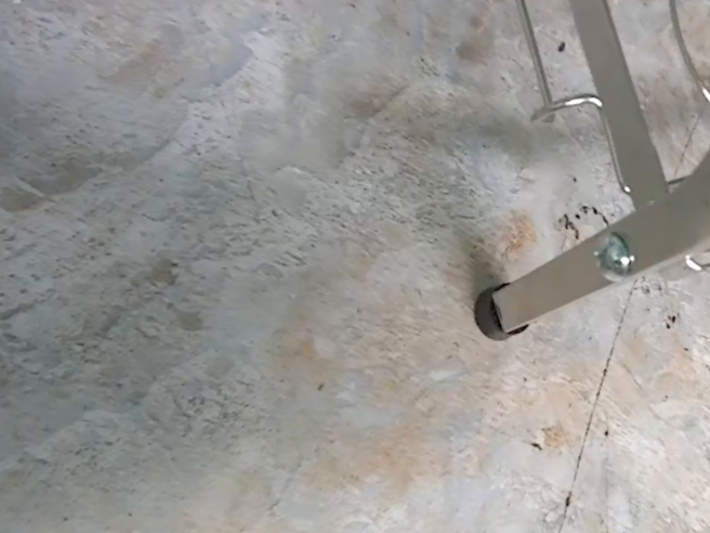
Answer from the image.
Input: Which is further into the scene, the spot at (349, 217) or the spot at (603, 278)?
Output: The spot at (349, 217) is further away.
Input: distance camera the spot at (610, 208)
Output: Roughly 24.6 centimeters.
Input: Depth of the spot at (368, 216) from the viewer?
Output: Maybe 22.4 centimeters.
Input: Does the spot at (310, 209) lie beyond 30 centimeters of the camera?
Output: no
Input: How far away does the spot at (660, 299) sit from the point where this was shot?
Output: 24.4 centimeters from the camera.
